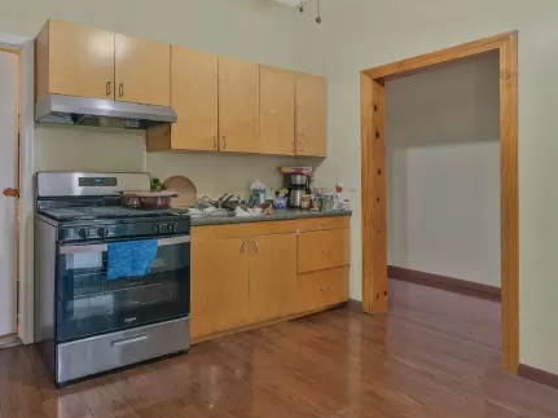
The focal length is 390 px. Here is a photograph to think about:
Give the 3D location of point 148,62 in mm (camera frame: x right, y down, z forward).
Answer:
(-923, -1030, 2537)

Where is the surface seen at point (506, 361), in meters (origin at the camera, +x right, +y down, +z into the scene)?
(1.33, 0.91, 2.76)

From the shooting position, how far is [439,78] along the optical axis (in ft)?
15.4

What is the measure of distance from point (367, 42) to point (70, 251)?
2.89 m

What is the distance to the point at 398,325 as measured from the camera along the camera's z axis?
11.1 feet

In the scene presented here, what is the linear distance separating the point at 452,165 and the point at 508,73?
2084mm

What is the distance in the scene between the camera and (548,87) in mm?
2535

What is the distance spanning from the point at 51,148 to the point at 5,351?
1.38 m

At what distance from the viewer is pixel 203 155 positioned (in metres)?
3.30

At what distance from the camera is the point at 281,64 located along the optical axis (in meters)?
3.87

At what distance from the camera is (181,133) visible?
2.76 metres

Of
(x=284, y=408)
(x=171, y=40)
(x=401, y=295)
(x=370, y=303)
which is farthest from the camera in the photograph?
(x=401, y=295)

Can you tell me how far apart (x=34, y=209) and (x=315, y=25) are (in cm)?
305

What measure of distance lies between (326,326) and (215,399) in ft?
4.43

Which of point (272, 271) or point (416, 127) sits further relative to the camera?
point (416, 127)

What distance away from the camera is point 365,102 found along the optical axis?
3467 millimetres

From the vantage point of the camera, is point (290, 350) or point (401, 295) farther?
point (401, 295)

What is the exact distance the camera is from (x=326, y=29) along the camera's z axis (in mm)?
3717

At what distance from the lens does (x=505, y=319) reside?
9.14 ft

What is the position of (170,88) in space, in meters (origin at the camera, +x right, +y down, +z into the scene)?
(-0.80, -0.88, 2.68)

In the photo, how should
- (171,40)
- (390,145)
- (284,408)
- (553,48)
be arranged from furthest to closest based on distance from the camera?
(390,145)
(171,40)
(553,48)
(284,408)

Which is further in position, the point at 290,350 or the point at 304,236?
the point at 304,236

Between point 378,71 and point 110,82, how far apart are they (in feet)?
7.14
